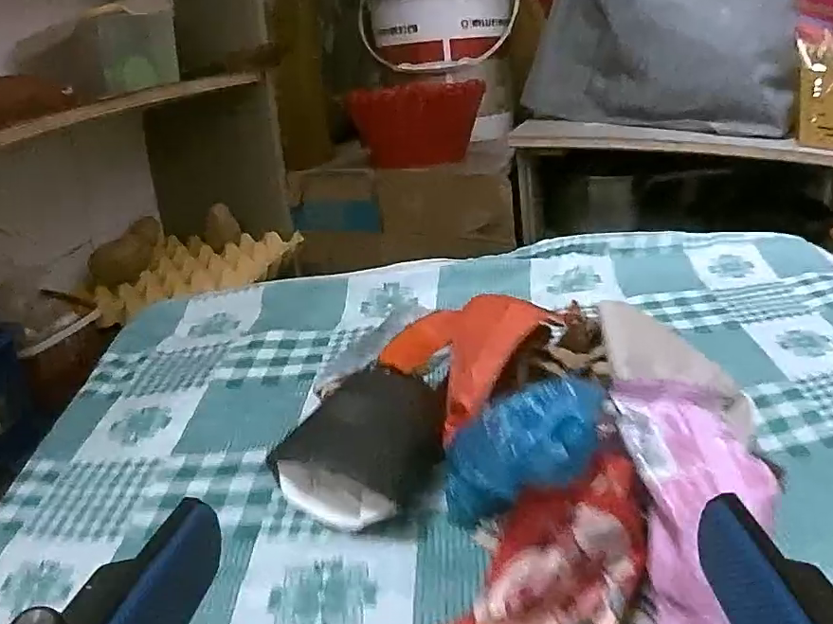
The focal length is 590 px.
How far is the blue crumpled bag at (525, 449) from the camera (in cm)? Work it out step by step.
True size ≈ 3.0 cm
Endpoints: (502, 398), (543, 488)
Size in the image = √((543 - 502)² + (488 - 398)²) = 99 px
Distance = focal length · true size / size in the image = 590 · 3.0 / 99 = 17.9 cm
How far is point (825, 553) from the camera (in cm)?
21.3
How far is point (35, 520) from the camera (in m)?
0.268
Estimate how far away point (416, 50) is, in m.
0.975
